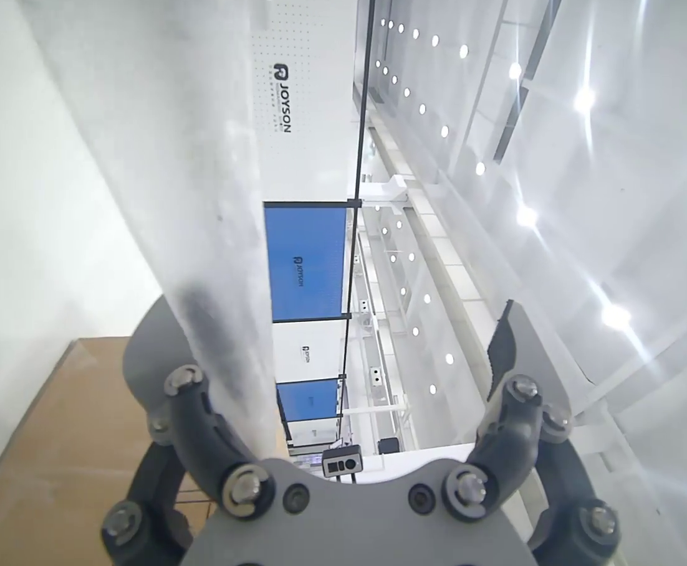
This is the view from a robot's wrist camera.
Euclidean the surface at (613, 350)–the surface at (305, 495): 4.9m
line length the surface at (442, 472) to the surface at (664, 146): 4.5m
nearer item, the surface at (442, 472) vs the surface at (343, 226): The surface at (442, 472)
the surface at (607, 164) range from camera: 3.4m
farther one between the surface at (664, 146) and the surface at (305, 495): The surface at (664, 146)
